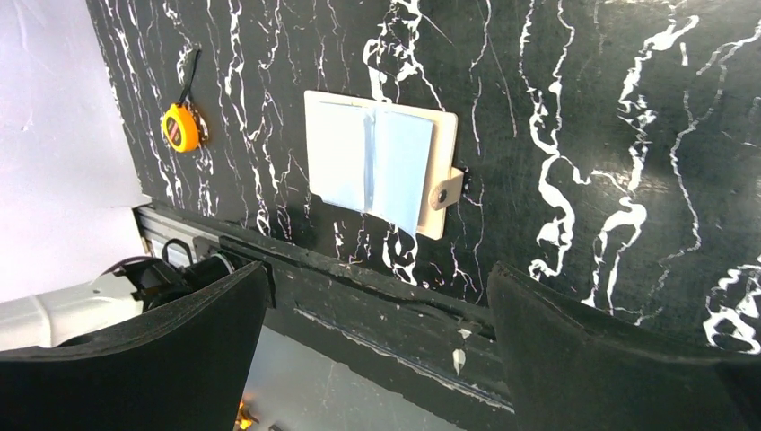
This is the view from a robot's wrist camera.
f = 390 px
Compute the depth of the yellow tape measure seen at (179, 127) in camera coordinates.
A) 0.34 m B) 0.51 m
B
